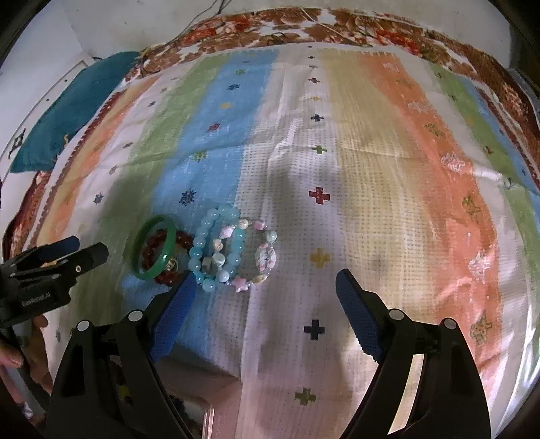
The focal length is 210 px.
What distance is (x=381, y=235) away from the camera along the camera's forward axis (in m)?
0.162

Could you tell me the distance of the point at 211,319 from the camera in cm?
15.6

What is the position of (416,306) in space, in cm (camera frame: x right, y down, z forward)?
(12.5, 7.2, 13.2)

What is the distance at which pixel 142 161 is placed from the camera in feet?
0.875

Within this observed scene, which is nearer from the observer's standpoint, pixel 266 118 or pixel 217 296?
pixel 217 296

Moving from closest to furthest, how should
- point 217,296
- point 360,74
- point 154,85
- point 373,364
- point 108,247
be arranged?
point 373,364 < point 217,296 < point 108,247 < point 360,74 < point 154,85

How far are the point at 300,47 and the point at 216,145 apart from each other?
388 millimetres

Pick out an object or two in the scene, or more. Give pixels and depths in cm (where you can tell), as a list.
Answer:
- pastel charm bracelet (259, 256)
- green bangle (154, 247)
- striped cloth (354, 162): 19.6 cm
- pale blue bead bracelet (215, 250)

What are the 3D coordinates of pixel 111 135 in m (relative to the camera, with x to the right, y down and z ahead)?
(-0.355, -0.191, 0.335)

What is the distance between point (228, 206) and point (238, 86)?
0.809ft

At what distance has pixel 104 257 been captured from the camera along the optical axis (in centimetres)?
13.5

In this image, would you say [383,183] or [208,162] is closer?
[383,183]

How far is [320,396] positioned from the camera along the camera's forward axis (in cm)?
11.0

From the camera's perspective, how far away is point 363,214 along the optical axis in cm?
17.2

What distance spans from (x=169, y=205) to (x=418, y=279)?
0.871ft

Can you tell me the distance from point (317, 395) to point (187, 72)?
630 mm

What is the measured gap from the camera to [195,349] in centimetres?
14.7

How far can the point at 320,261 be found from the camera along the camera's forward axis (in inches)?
6.35
